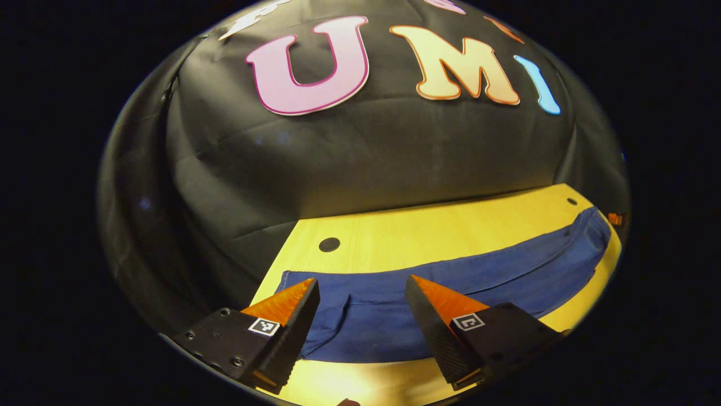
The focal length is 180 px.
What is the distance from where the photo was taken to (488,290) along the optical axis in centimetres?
20.9

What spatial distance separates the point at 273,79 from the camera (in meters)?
0.185

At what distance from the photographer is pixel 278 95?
210 mm

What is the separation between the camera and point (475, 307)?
0.076m

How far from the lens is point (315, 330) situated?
215 millimetres

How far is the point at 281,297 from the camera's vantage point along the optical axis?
3.92 inches

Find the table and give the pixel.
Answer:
(428, 234)

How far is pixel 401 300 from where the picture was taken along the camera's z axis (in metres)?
0.249

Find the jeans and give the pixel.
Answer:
(481, 275)

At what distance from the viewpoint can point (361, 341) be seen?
0.623ft
